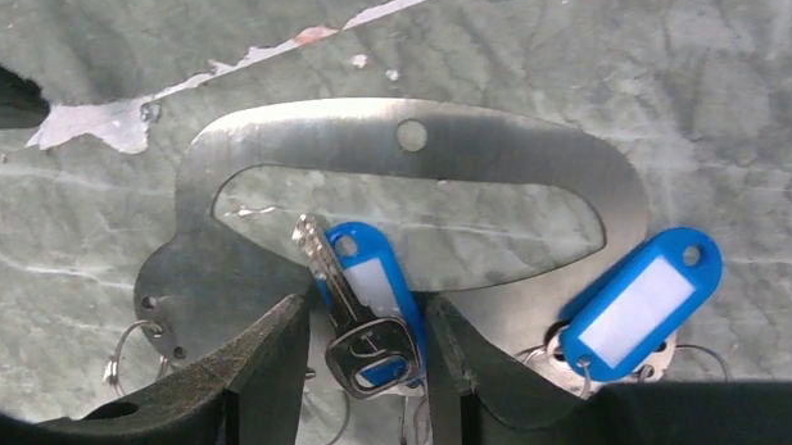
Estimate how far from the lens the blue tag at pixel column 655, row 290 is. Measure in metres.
about 0.144 metres
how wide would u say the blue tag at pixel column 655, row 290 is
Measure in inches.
about 0.9 inches
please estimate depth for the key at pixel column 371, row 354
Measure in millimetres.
about 156 millimetres
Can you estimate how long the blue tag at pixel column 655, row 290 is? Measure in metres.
about 0.049 metres
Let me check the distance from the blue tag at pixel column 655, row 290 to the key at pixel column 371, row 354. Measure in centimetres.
about 7.7 centimetres
